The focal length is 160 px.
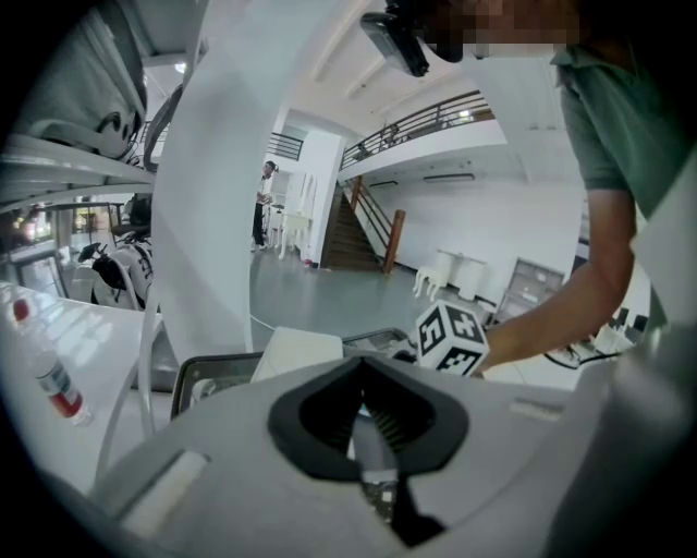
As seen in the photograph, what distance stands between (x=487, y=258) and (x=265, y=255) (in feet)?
13.970

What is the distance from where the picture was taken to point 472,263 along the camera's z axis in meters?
2.669

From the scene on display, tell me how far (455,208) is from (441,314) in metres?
4.197

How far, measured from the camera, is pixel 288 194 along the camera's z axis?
415.7cm

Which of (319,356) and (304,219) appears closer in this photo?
(319,356)

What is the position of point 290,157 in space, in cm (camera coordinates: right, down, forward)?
(-221.1, -418.0, 476.5)

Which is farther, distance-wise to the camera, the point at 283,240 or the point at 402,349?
the point at 283,240

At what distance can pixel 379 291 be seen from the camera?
2.167 metres

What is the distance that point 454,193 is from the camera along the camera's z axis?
3.301m

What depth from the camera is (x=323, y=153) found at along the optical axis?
99.88 inches

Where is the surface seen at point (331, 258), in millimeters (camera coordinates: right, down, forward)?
(-381, -319, 2801)

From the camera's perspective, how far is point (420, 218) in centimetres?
412.8

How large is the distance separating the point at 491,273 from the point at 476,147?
2288mm

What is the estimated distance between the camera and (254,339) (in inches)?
31.75

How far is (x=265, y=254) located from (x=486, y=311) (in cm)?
406.9

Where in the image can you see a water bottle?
(50,375)

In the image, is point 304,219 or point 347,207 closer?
point 304,219

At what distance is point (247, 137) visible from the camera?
0.960ft
